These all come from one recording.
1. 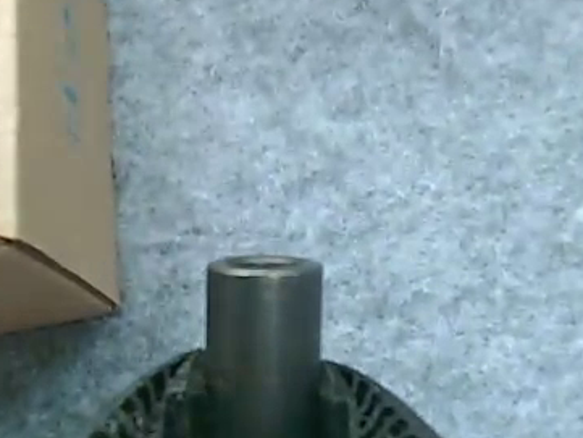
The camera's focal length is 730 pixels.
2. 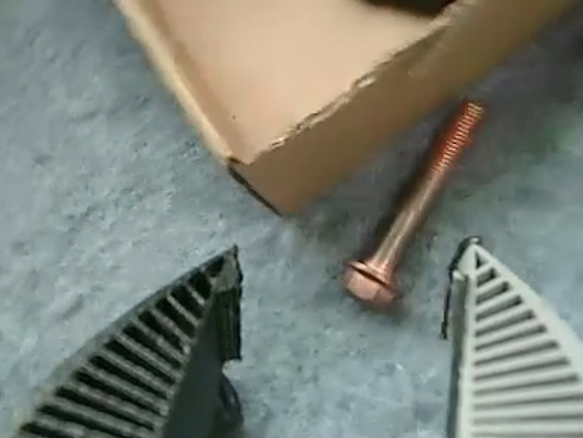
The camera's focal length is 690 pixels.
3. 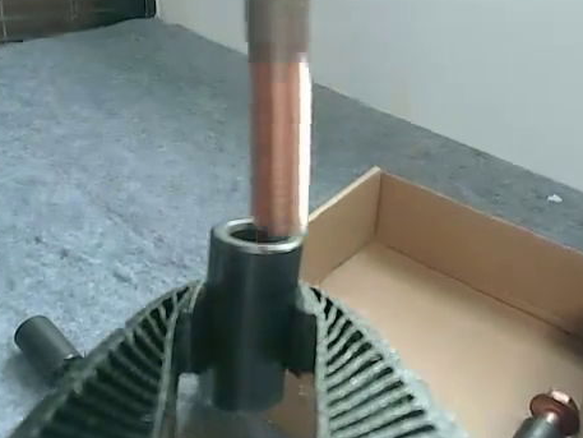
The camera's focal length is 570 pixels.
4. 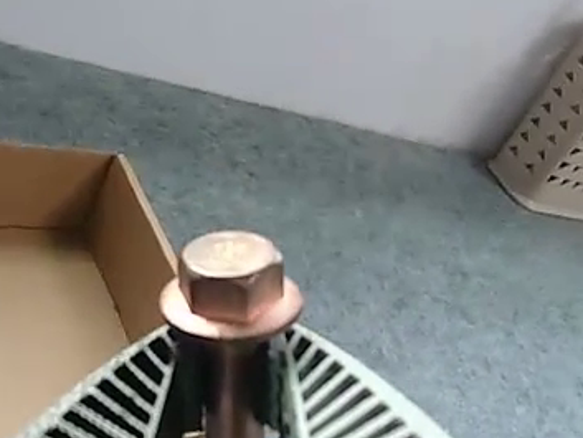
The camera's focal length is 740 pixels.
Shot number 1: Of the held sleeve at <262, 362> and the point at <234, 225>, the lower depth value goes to the held sleeve at <262, 362>.
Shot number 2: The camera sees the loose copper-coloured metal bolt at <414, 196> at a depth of 21.8 cm.
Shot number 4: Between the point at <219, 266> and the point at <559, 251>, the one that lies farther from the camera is the point at <559, 251>.
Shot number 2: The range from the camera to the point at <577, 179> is 21.1 cm.
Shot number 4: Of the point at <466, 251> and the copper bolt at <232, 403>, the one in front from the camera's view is the copper bolt at <232, 403>.
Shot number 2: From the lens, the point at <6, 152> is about 29.3 cm away.
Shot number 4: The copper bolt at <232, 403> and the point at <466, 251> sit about 46.2 cm from each other.
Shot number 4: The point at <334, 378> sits 10.4 cm from the camera.
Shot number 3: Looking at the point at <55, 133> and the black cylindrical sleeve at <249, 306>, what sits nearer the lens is the black cylindrical sleeve at <249, 306>.
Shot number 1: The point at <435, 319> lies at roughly 16.4 cm from the camera.
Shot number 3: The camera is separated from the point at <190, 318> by 10.9 cm.
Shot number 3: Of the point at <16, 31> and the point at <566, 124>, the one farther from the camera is the point at <16, 31>.
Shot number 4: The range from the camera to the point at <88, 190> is 35.4 cm.
